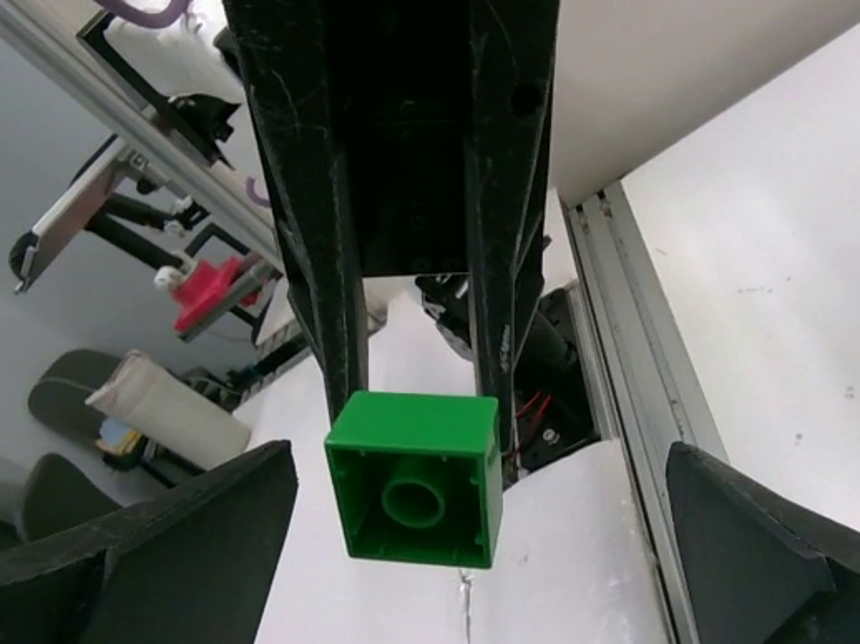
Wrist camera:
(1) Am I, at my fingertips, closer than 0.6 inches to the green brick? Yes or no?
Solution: no
